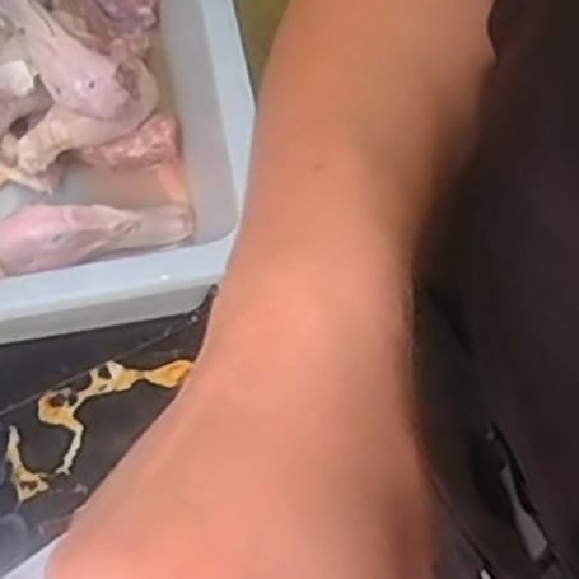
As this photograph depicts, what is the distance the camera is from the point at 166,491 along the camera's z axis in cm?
21.4

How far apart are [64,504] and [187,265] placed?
189mm

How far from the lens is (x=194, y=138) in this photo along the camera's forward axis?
72.3cm

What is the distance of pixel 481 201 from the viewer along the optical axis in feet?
0.987

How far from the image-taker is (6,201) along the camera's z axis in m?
0.696

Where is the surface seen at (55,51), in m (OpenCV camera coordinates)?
(-0.162, -0.164, 0.647)

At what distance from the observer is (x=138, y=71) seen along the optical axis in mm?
674

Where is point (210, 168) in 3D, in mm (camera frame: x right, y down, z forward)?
(-59, -90, 714)

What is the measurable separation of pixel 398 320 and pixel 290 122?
7.7 centimetres

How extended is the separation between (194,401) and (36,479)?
427mm

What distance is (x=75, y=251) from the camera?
66.3cm

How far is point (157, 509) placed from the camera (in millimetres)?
212

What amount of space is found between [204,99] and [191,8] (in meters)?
0.082

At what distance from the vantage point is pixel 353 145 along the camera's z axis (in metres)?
0.268

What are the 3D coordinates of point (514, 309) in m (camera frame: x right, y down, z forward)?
(0.069, 0.005, 0.311)

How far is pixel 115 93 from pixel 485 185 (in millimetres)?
401

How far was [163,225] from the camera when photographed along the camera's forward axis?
68.1cm
